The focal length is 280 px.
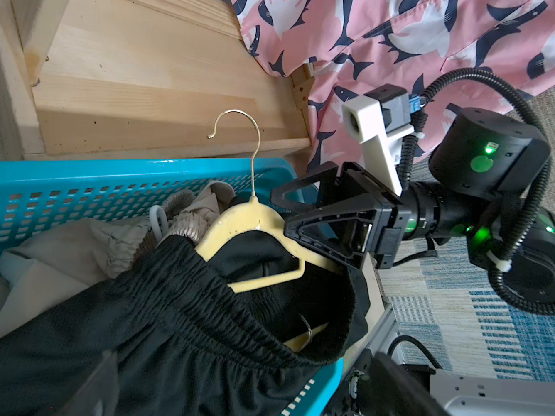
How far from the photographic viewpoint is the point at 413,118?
9.40 inches

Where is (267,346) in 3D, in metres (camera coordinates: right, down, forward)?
(-0.009, 0.092, 0.208)

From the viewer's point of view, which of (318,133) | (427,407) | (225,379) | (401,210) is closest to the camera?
(427,407)

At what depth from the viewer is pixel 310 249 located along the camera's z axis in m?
0.266

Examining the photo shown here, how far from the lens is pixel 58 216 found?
18.9 centimetres

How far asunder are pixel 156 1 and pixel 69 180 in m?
0.304

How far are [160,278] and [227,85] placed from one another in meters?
0.332

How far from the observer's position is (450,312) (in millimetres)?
703

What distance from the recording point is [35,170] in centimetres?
14.2

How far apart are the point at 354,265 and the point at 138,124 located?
266mm

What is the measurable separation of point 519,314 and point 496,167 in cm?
54.5

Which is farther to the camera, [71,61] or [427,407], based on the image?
[71,61]

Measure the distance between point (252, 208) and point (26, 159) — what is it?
0.169 metres

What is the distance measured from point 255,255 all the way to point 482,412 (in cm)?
41.6

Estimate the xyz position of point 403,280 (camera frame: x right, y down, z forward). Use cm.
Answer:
(30.4, 16.3, 73.8)

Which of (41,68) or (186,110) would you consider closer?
(41,68)

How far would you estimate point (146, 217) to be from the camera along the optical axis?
23.5 cm

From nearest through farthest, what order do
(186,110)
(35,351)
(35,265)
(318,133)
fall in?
(35,351) < (35,265) < (186,110) < (318,133)

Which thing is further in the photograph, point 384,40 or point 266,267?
point 384,40

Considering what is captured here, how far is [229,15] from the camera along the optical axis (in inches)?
17.49

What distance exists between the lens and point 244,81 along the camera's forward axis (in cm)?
45.2

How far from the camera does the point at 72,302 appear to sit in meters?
0.152

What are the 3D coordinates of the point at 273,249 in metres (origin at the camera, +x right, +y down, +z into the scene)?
(-0.005, 0.035, 0.259)
